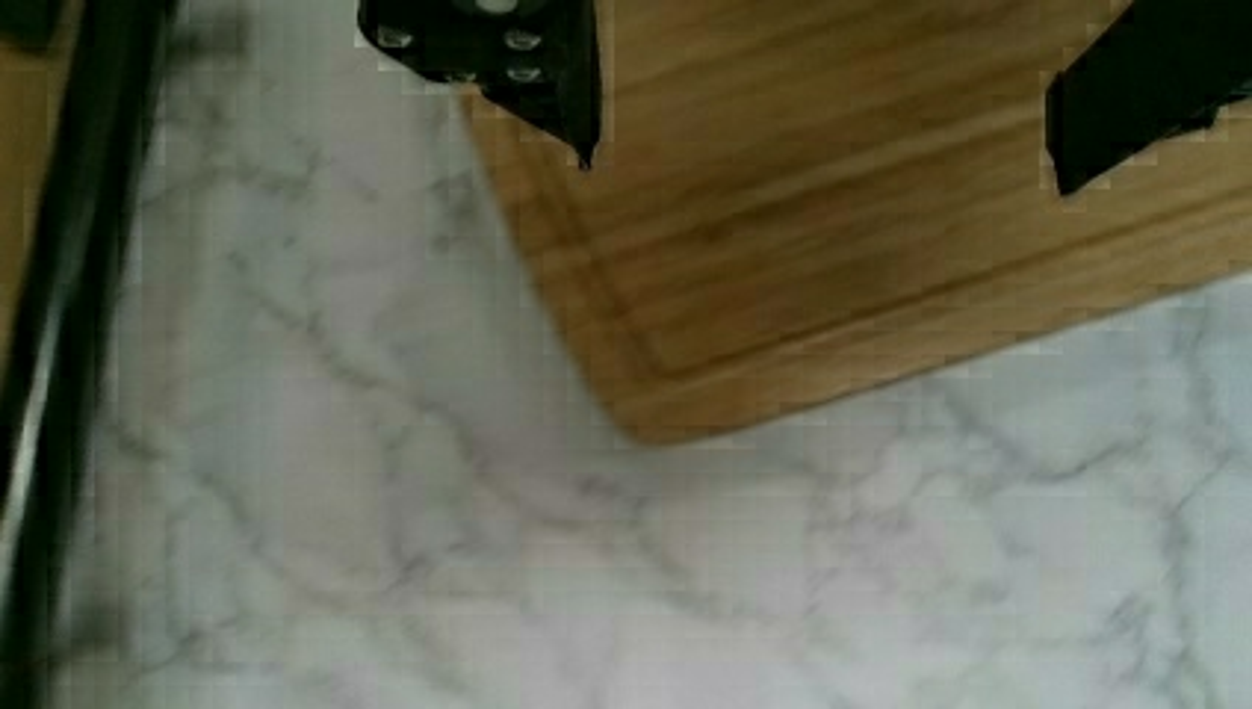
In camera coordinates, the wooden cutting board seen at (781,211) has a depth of 12.3 inches.
